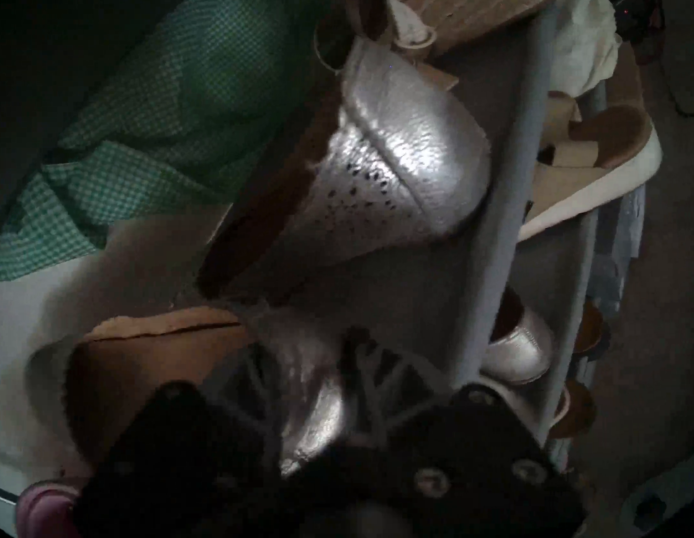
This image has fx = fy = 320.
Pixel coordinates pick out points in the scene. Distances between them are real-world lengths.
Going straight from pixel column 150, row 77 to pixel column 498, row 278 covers 30 cm.
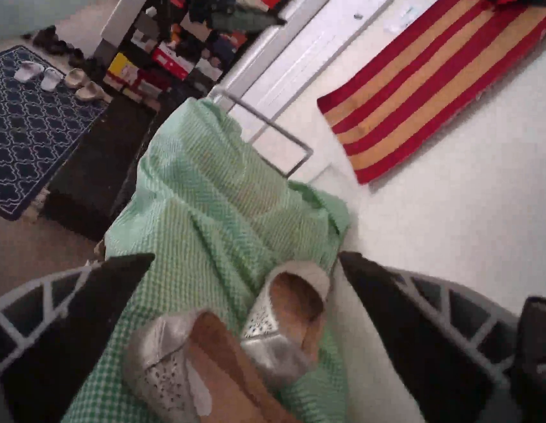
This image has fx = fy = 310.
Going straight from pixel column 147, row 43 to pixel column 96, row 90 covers 47 cm.
